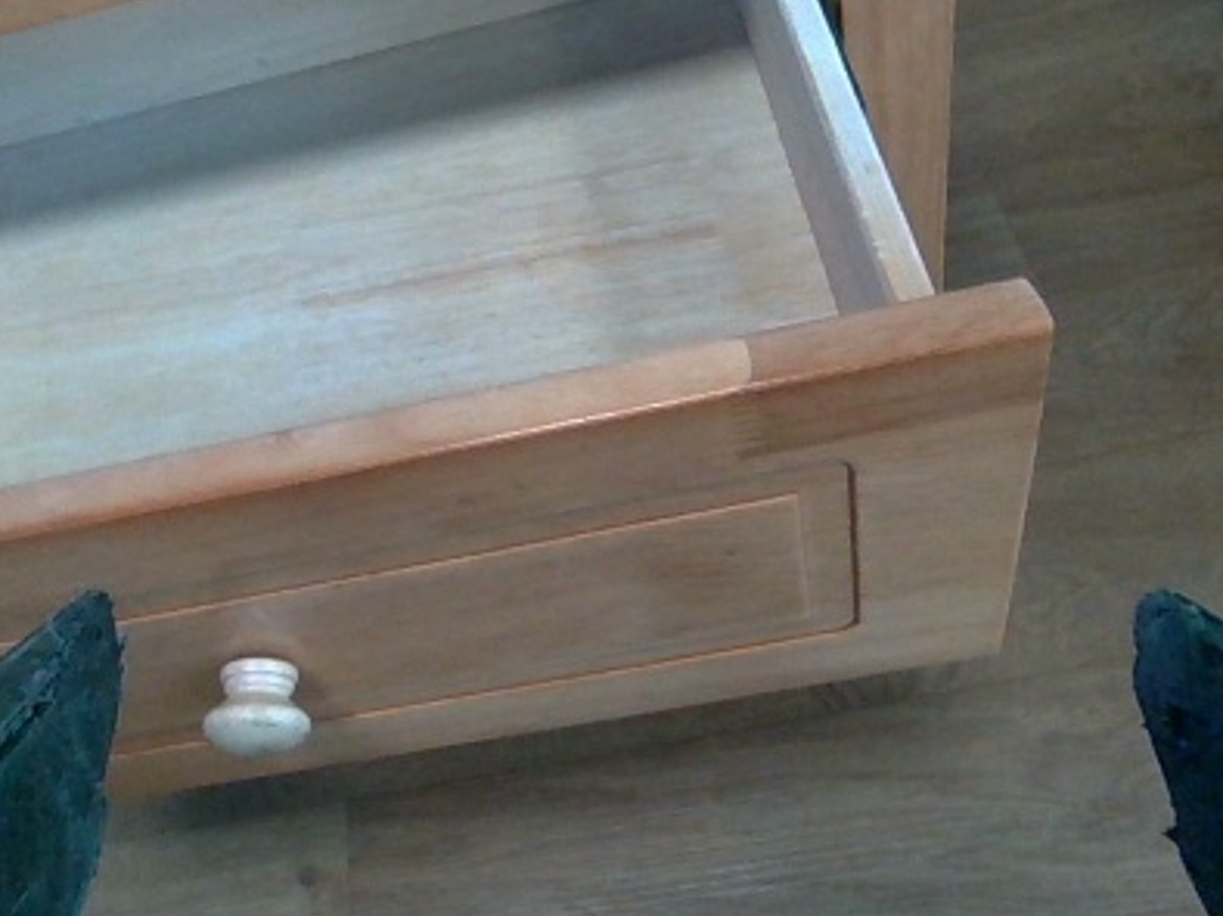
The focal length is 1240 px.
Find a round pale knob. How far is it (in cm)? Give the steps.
Position in the image: (249, 706)
Opposite edges: (257, 656), (257, 756)
Apparent span = 756 - 656 = 100 px
True span ≈ 2.2 cm
Depth = focal length × true span / apparent span = 1240 × 2.2 / 100 = 27.3 cm
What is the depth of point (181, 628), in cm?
28.0
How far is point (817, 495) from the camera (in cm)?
25.6
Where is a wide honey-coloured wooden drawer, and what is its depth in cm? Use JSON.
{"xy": [532, 569], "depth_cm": 27.0}
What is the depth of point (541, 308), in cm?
39.5
